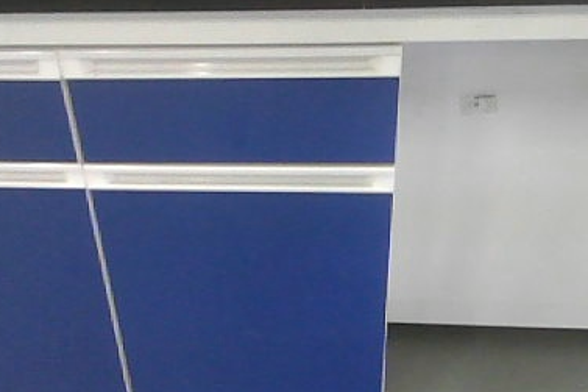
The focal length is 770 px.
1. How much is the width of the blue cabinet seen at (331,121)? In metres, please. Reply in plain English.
The true width of the blue cabinet seen at (331,121) is 0.098 m.
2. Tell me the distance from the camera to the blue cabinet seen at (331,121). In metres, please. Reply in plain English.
The blue cabinet seen at (331,121) appears at a camera distance of 0.893 m.
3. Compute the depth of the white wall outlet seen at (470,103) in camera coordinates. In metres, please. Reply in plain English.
From the viewpoint of this photo, the white wall outlet seen at (470,103) is 1.219 m away.
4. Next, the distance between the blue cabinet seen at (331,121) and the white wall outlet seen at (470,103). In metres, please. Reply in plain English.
Straight-line distance, the blue cabinet seen at (331,121) to the white wall outlet seen at (470,103): 0.418 m.
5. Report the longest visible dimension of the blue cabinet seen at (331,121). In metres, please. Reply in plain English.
End to end, the blue cabinet seen at (331,121) spans about 0.378 m.
